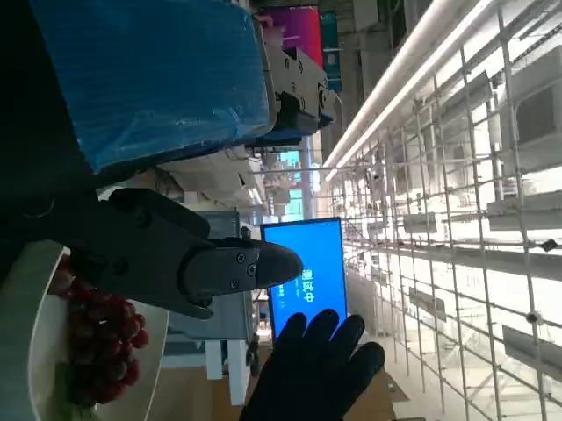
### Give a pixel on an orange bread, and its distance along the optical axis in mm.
Not found.

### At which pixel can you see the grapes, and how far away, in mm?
(99, 337), 329 millimetres

